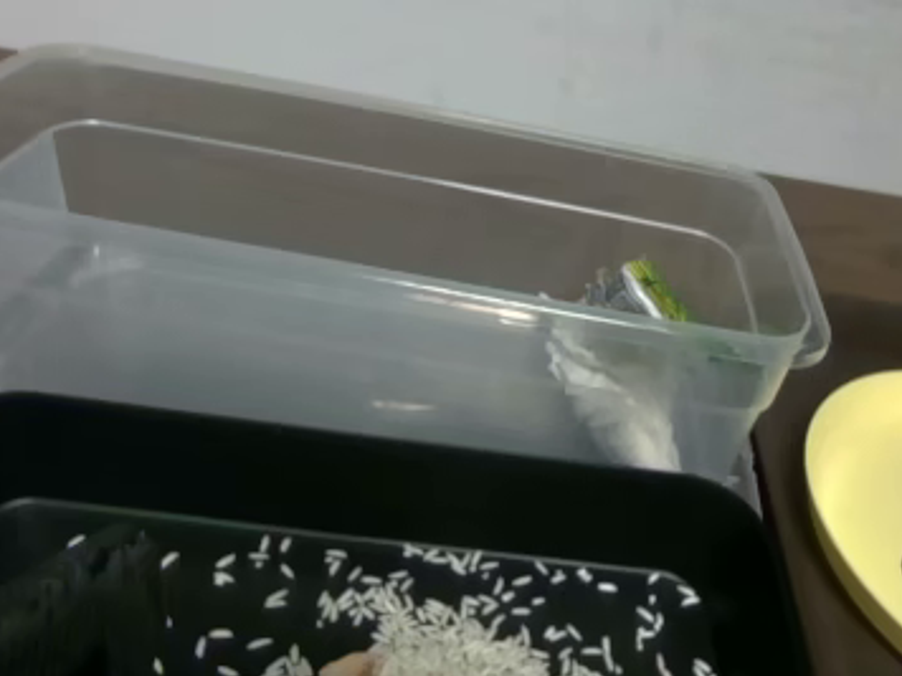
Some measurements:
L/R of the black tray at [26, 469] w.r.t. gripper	Left.
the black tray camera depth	26.9 cm.
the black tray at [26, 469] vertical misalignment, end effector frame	Down by 10.4 cm.
